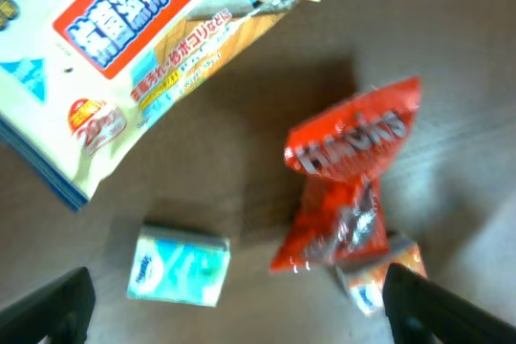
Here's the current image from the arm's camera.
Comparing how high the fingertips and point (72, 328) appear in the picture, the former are higher.
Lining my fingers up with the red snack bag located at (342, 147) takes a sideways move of 3 in right.
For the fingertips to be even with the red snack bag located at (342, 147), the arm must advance 5 in.
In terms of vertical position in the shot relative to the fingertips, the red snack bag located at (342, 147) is further up.
